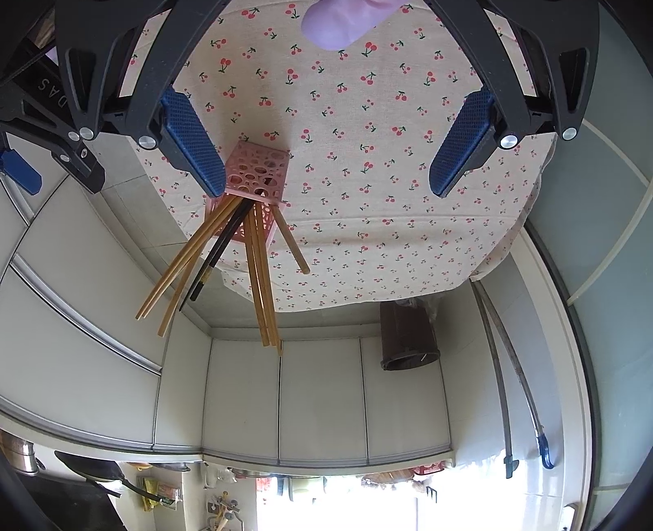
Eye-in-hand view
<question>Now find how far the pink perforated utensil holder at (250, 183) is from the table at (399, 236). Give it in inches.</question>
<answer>Approximately 10.6 inches</answer>
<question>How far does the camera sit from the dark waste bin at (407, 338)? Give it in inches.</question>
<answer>Approximately 36.3 inches</answer>
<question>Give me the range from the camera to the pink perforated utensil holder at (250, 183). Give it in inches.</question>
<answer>Approximately 9.0 inches</answer>
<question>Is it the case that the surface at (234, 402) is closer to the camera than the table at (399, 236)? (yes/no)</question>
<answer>No</answer>
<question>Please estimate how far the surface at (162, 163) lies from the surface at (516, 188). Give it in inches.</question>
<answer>Approximately 21.6 inches</answer>
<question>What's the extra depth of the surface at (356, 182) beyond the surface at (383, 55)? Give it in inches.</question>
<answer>Approximately 5.5 inches</answer>
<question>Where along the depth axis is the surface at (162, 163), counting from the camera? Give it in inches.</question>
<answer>Approximately 10.9 inches</answer>
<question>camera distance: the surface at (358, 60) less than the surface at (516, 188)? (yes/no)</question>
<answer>Yes</answer>
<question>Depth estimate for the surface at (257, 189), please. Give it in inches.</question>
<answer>Approximately 9.1 inches</answer>
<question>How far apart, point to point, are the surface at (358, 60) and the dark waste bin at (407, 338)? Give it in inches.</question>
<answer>Approximately 36.5 inches</answer>
